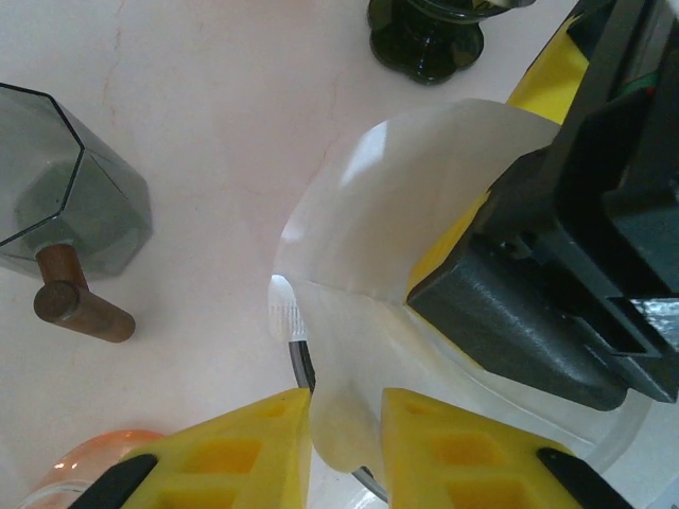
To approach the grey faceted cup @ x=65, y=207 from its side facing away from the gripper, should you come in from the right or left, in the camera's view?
left
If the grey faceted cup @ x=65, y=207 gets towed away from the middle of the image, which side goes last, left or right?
right
